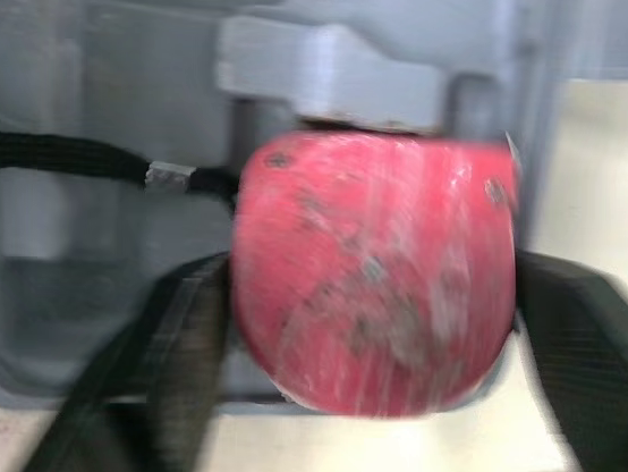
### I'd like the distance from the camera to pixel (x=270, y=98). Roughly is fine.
9 cm

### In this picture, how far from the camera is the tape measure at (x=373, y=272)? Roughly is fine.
8 cm

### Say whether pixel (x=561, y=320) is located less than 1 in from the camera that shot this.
No

